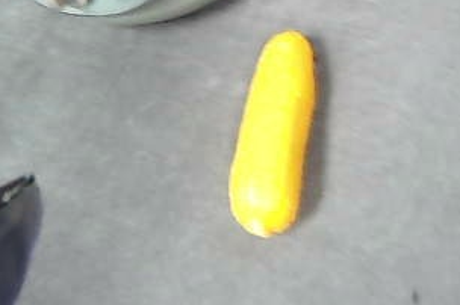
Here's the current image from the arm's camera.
1. I'm about to grab the stubby yellow corn cob at <279, 112>. How wide is it?
A) 0.24 metres B) 0.13 metres C) 0.07 metres D) 0.04 metres
D
2. How long does the stubby yellow corn cob at <279, 112> measure from end to end?
A) 0.22 metres B) 0.13 metres
B
3. What's the range from the camera to the stubby yellow corn cob at <279, 112>?
A) 0.20 metres B) 0.41 metres
B
